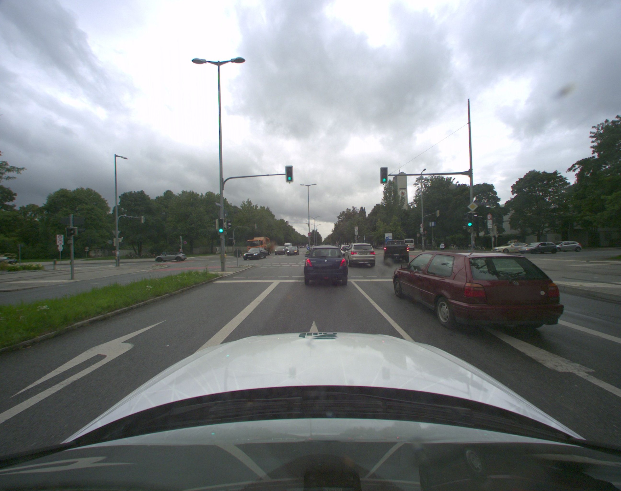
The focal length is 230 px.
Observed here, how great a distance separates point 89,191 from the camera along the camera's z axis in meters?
60.0

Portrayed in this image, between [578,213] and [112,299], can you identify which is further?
[578,213]

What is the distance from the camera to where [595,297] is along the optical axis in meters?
6.43

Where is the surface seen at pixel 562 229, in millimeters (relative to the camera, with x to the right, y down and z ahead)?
(39920, -2326, 37485)

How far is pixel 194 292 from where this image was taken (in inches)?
306

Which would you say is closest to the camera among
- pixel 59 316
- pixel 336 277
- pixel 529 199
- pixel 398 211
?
pixel 59 316

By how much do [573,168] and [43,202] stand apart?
88.0 m

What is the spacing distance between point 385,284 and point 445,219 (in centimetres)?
4665

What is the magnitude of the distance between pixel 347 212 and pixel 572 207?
50.4 m

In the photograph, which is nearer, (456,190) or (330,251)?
(330,251)

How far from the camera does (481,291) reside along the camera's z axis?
3.48m

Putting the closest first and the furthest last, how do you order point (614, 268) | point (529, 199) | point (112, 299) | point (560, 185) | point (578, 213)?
point (112, 299), point (614, 268), point (578, 213), point (560, 185), point (529, 199)

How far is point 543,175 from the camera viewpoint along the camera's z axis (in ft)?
124

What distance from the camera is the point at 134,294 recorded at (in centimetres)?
625

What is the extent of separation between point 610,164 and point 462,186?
100ft

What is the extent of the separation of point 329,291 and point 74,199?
243 ft

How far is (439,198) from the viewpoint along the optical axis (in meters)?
47.6

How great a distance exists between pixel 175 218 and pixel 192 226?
14.6 feet

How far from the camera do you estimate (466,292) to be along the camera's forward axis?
3685mm

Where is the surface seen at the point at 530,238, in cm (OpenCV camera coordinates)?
(3988, -96, 4299)

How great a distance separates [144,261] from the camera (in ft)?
122

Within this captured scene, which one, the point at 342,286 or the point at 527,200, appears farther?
the point at 527,200

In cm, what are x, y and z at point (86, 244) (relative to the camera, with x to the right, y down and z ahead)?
(-5942, 4, 6047)
